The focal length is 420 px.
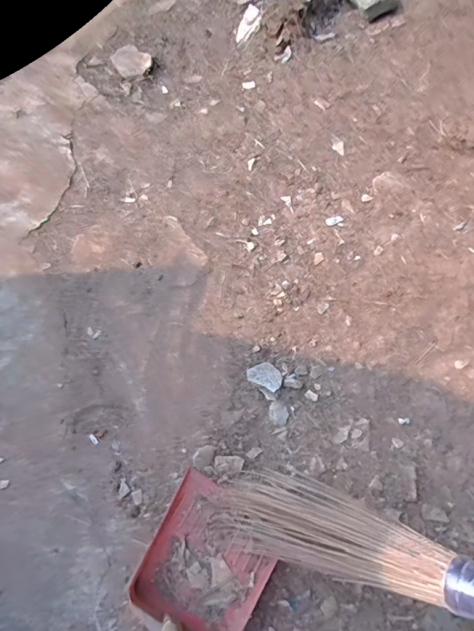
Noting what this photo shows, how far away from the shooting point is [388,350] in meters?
1.07

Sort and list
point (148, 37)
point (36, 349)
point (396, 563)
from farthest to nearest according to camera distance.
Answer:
point (148, 37), point (36, 349), point (396, 563)

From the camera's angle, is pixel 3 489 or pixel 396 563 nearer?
pixel 396 563

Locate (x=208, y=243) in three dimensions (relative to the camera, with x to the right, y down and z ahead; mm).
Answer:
(-82, -206, 1201)

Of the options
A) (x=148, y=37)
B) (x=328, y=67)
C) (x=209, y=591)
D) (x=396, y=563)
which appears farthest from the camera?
(x=148, y=37)

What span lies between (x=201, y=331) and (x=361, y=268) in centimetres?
46.3

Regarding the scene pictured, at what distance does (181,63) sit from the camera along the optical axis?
63.33 inches

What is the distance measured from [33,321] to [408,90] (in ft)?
4.47

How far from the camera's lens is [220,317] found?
111.9cm

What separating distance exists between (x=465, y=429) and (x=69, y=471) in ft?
3.10

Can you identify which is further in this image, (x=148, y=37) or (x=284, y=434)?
(x=148, y=37)

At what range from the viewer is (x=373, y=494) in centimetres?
96.7

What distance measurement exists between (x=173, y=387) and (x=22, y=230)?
0.68 m

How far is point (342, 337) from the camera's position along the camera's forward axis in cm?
109.0

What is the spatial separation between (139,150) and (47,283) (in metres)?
0.52

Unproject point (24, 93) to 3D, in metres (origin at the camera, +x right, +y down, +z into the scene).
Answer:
(-0.752, -0.785, 1.488)

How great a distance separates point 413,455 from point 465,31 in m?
1.41

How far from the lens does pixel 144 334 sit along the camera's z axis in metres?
1.12

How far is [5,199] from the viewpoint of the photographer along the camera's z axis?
1.29 metres

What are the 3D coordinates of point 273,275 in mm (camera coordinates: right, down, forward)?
(99, -111, 1153)

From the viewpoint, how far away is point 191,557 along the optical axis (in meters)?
0.89

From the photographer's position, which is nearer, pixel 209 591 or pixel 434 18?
pixel 209 591

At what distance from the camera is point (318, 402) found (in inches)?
40.82
